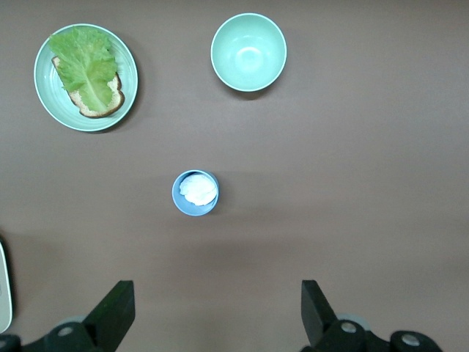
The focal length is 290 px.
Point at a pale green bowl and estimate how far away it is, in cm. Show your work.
Location: (249, 50)
Edge pixels: (210, 52), (286, 52)
Span in the image = 286 − 210 = 76 px
Actual span ≈ 13.7 cm
Depth = focal length × actual span ÷ span in the image = 290 × 13.7 ÷ 76 = 52.3 cm
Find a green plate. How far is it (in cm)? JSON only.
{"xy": [43, 95], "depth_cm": 54.7}
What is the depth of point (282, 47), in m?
0.507
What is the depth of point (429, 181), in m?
0.574
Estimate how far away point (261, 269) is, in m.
0.602
